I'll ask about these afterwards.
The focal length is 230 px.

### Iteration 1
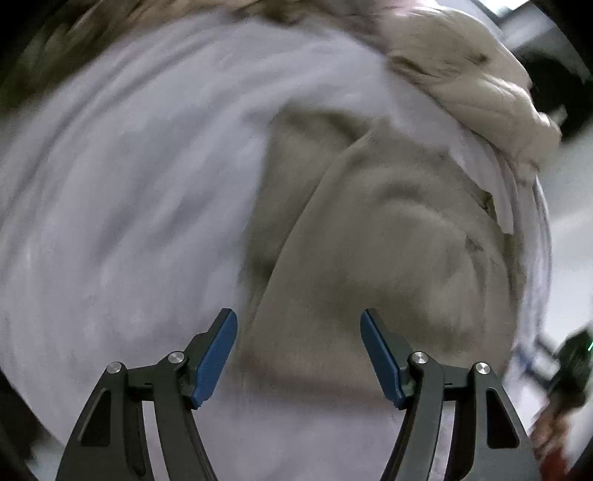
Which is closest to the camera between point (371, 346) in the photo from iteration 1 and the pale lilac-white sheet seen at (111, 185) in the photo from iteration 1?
Point (371, 346) in the photo from iteration 1.
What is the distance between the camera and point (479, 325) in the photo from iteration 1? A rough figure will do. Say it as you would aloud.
Twenty-three centimetres.

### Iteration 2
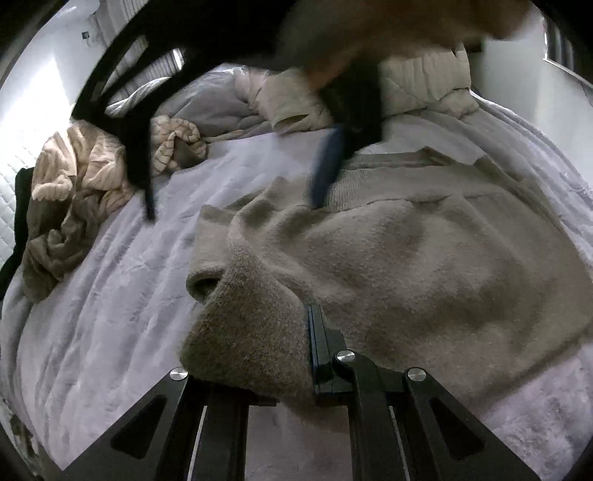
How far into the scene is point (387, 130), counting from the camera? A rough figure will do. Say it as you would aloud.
Thirty-three centimetres.
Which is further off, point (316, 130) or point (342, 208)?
Point (316, 130).
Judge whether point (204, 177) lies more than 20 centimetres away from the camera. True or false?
True.
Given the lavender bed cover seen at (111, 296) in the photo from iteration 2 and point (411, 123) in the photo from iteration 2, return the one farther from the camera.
Point (411, 123) in the photo from iteration 2.
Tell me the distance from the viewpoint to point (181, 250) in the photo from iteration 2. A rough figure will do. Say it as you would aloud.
Twenty-six centimetres.
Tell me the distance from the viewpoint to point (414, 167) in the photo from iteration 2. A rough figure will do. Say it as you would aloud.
Twenty-four centimetres.
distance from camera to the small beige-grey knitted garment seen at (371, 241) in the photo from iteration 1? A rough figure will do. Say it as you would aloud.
Nineteen centimetres.
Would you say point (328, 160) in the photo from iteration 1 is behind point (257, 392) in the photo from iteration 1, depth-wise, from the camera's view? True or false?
True.
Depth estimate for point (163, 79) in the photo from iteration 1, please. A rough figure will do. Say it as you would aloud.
Seventeen centimetres.
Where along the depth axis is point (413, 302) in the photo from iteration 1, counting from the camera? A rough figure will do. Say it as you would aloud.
Nineteen centimetres.
